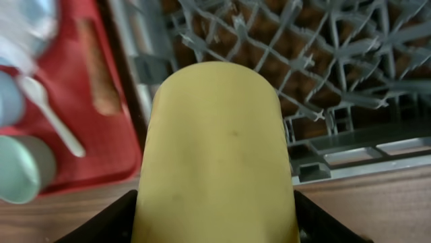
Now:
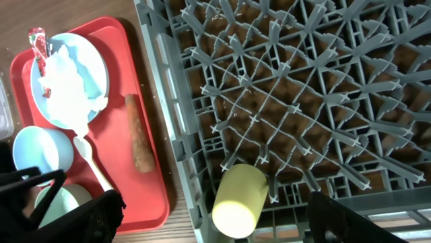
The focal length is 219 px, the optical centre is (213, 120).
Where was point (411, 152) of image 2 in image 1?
[427, 74]
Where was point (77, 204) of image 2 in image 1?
[34, 159]
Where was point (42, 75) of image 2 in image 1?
out of view
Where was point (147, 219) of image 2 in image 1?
[115, 171]
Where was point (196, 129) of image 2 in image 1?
[167, 56]
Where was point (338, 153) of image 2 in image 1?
[341, 79]
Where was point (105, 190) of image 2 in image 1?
[66, 140]
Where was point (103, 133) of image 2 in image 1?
[58, 72]
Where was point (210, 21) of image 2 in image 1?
out of view
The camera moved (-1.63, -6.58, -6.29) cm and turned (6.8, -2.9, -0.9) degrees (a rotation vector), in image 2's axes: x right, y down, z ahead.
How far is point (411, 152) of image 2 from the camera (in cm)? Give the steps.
Same point in image 1: (427, 74)
Lens distortion: small
Corrected for the turn = (427, 74) rotated by (-6.8, 2.9, 0.9) degrees = (446, 102)
Shift in y = 102 − 152 = -50 px
Pixels from centre = 102 − 120 = -18 px
Depth = (focal length × move down − pixels from centre × move ahead) / shift = (219 × (-6.58) − (-18) × (-6.29)) / (-50) = (-1441.02 − 113.22) / (-50) = -1554.24 / (-50) = 31.1 cm
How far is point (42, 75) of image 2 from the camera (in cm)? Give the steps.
Same point in image 1: out of view, so can't triangulate
Depth by eye ≈ 44.0 cm
